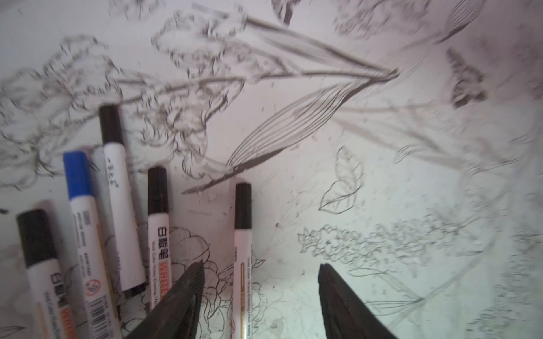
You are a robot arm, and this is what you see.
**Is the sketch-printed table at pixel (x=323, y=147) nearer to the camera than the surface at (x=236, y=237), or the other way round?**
The surface at (x=236, y=237).

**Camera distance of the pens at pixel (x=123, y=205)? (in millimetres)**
137 millimetres.

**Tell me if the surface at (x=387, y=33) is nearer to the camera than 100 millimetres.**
No.

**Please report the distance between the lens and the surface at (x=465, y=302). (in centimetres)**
16.6 centimetres.

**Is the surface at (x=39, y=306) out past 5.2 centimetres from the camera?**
Yes.

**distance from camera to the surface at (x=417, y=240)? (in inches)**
6.9 inches.

